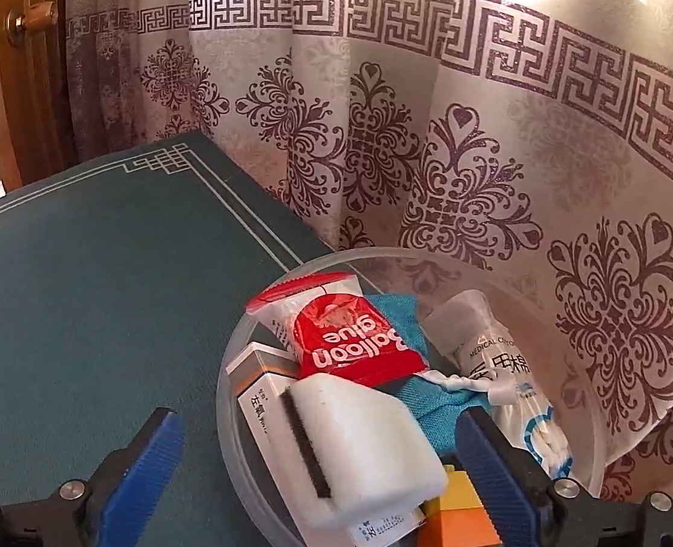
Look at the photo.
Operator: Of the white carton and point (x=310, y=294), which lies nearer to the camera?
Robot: the white carton
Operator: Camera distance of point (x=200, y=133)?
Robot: 44.9 cm
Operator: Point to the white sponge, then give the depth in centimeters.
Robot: (x=367, y=444), 11.2 cm
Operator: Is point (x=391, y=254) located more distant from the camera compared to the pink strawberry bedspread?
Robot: not in the image
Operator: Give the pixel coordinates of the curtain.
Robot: (x=531, y=154)
